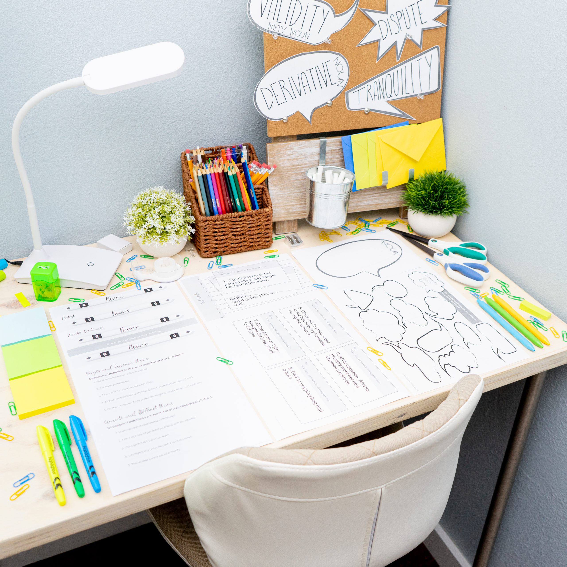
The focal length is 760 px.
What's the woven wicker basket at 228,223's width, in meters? About 0.131 meters.
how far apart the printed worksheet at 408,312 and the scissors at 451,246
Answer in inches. About 6.6 inches.
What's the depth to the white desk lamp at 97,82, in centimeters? About 93.4 centimeters.
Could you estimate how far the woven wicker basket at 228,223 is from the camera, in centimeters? About 111.0 centimeters.
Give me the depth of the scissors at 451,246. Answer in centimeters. About 114.9 centimeters.
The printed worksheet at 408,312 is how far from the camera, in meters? About 1.040 meters.
